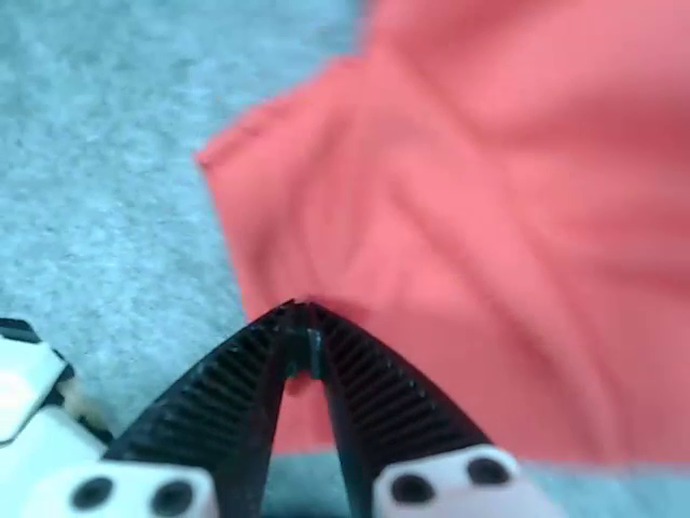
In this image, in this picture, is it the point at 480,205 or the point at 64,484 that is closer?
the point at 64,484

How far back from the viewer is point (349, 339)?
0.116 m

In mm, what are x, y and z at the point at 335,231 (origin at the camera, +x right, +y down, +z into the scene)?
(-1, -5, 126)

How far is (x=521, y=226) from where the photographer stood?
4.80 inches

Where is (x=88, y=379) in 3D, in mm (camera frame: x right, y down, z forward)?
(-79, 40, 156)

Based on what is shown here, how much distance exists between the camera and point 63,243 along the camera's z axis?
13.4 cm

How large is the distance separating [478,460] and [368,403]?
0.024m

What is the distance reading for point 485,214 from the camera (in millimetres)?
121

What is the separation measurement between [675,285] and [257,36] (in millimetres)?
119

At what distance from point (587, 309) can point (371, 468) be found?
8.4 centimetres

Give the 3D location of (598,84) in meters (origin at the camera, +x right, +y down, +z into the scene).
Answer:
(0.055, -0.035, 0.104)

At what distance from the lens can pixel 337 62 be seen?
10.6 cm

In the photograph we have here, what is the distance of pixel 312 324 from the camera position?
0.124 meters

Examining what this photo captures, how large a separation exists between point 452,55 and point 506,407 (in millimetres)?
104

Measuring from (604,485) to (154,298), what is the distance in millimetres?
160

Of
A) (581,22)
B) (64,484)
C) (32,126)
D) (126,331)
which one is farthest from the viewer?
(126,331)

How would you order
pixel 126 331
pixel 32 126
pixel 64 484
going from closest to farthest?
1. pixel 64 484
2. pixel 32 126
3. pixel 126 331

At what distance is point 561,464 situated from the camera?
0.163 metres

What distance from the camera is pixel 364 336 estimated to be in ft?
0.380

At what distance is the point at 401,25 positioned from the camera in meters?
0.101

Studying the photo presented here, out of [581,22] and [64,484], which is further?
[581,22]

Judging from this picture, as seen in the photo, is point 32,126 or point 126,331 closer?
point 32,126
